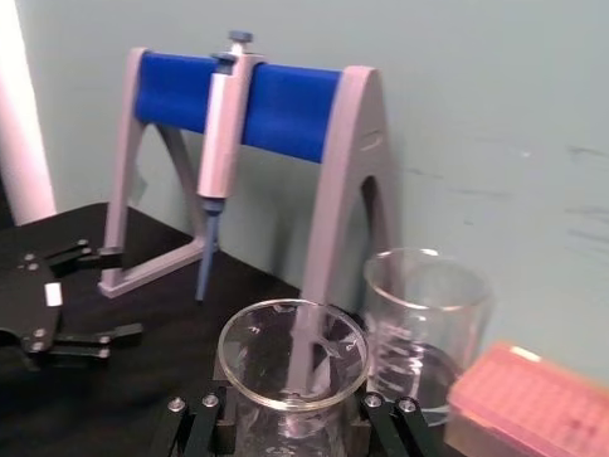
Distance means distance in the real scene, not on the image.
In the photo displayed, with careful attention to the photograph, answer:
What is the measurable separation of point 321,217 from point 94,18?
0.559 meters

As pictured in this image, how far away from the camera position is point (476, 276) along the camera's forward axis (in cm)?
40.4

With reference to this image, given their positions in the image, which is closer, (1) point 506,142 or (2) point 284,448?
(2) point 284,448

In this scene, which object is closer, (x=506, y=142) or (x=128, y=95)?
(x=506, y=142)

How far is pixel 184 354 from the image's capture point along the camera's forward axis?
477mm

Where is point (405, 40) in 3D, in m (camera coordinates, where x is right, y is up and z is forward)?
(0.084, 0.156, 0.411)

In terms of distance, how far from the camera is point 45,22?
0.814 meters

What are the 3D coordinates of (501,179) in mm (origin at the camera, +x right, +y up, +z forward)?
(154, 39, 399)

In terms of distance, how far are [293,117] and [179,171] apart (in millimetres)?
262

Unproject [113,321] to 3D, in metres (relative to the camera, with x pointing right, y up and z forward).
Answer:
(-0.204, -0.100, 0.520)

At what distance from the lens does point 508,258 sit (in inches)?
16.35

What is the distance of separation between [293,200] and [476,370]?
260mm

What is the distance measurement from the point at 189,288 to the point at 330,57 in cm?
30.7

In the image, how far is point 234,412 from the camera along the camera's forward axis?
0.140 meters

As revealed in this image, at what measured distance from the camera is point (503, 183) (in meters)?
0.398

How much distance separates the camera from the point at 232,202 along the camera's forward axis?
0.629 m

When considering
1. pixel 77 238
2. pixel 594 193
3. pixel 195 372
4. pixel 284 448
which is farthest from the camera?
pixel 77 238

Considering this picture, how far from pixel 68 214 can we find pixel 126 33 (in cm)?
29.9

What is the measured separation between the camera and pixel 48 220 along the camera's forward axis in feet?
2.420

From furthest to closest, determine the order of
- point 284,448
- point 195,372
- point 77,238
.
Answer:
point 77,238
point 195,372
point 284,448

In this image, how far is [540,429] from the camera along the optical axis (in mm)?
347

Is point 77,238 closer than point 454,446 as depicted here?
No

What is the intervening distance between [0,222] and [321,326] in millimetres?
1014
